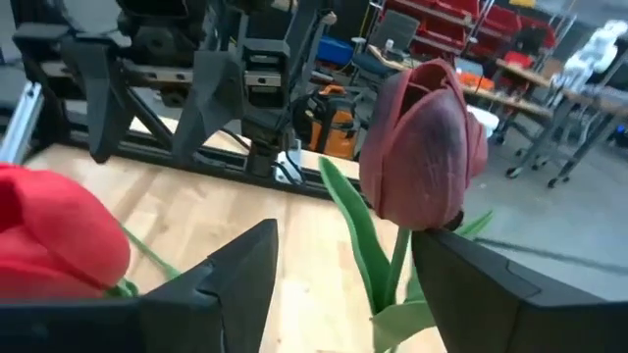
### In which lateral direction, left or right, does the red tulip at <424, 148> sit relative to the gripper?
right

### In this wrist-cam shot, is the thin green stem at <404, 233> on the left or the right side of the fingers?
right

